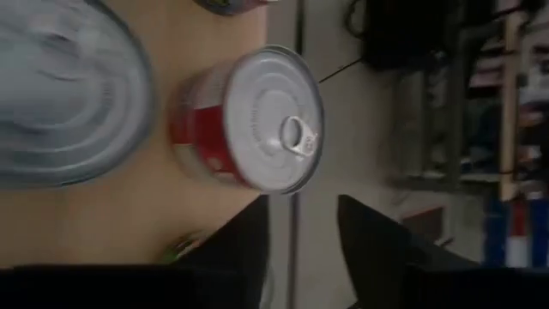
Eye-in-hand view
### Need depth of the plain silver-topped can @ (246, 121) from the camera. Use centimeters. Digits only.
14.5

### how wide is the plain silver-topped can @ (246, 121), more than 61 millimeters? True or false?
True.

